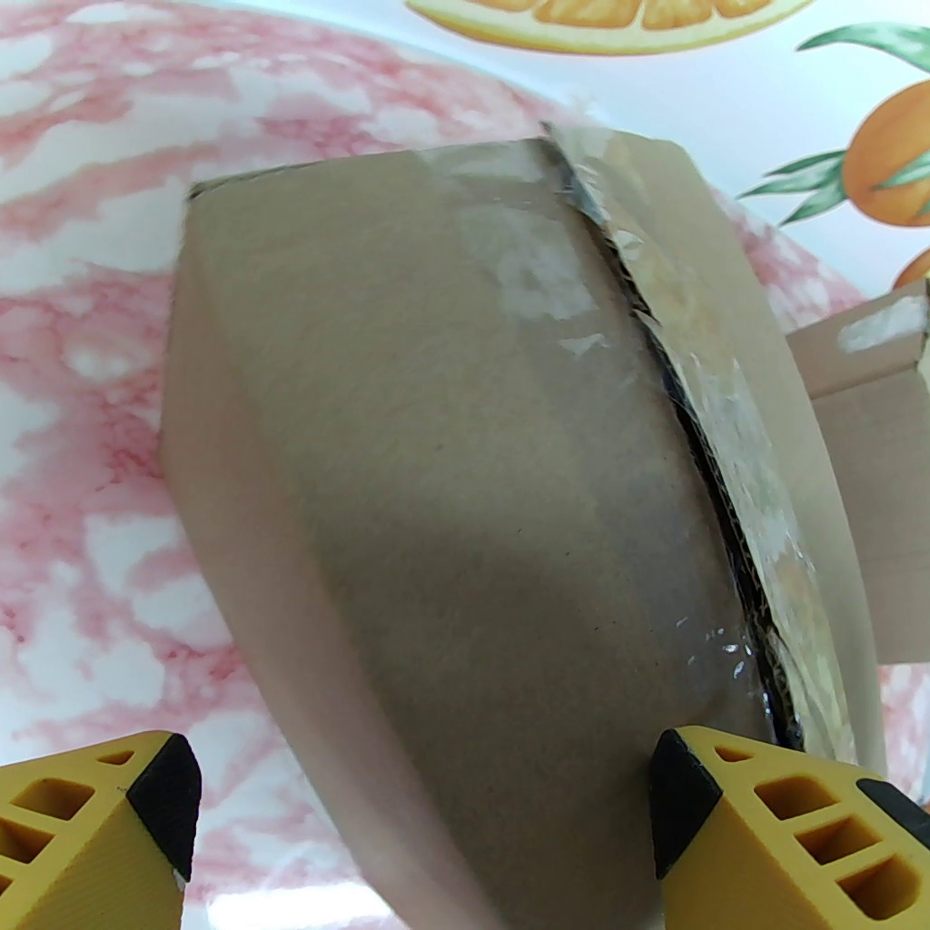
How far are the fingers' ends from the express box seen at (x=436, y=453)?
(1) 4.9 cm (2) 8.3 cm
1
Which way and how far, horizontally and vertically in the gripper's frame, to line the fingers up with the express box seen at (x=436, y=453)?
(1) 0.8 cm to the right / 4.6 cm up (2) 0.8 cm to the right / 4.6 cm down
1
